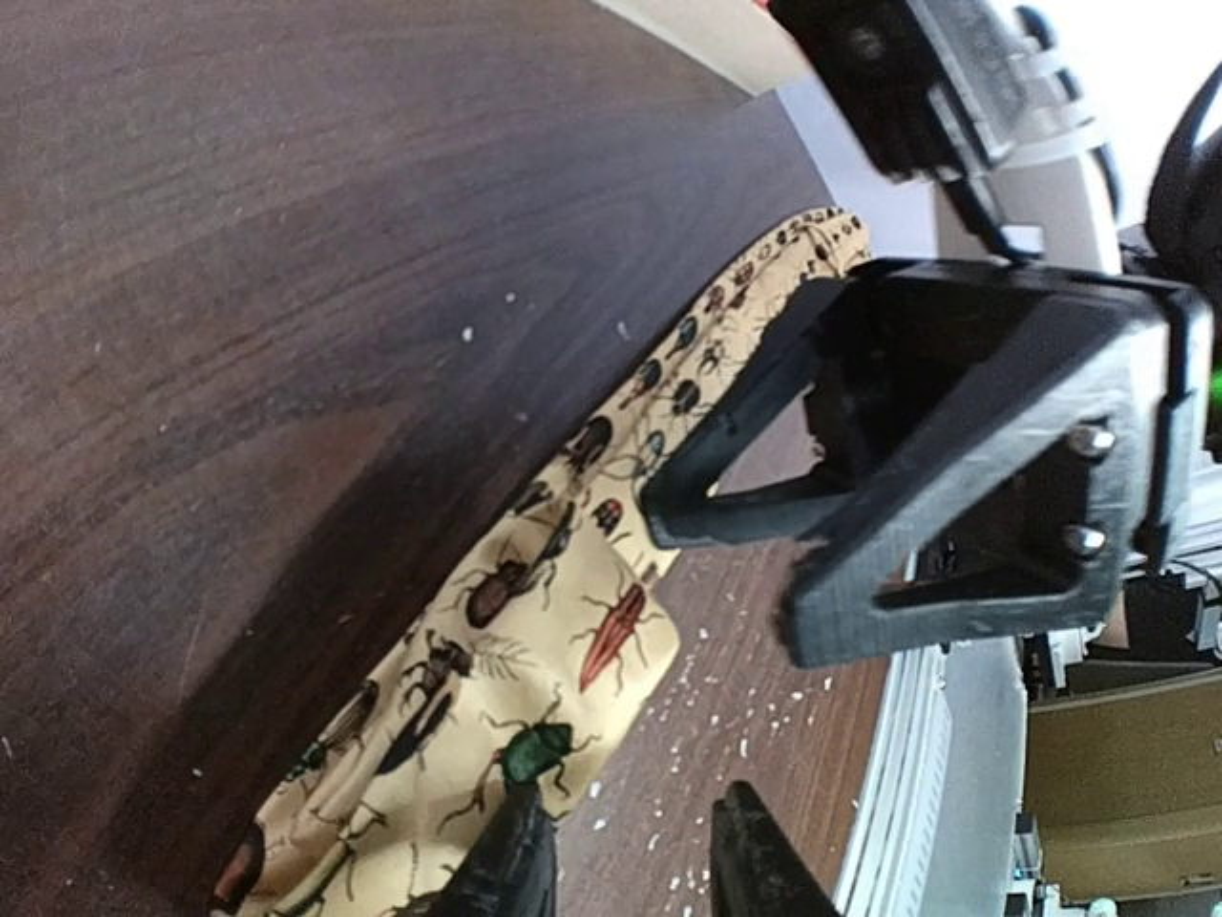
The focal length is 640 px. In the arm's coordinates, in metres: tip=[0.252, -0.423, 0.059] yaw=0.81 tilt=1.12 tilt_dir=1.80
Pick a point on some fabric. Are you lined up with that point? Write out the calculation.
Fabric: at (524, 673)
Where the gripper would land if lowered vertically: (455, 788)
Error right in the image ≈ -0.009 m (measured in the arm's xy plane; from this camera angle, the point appears right of the landing spot)
Error up in the image ≈ 0.023 m
Image right, in the arm's axes = (cos(yaw), sin(yaw)) = (cos(0.81), sin(0.81)) = (0.689, 0.724)
Image up, in the arm's axes = (-sin(yaw), cos(yaw)) = (-0.724, 0.689)
Move = error right × image right + error up × image up = -0.009 × (0.689, 0.724) + 0.023 × (-0.724, 0.689) = (-0.023, 0.009) m
Target = tip + move = (0.252, -0.423) + (-0.023, 0.009) = (0.229, -0.414) m
Length of the move = √((-0.023)² + 0.009²) = 0.025 m
Lined up (within 0.02 m)? 0.025 ≥ 0.02, so no
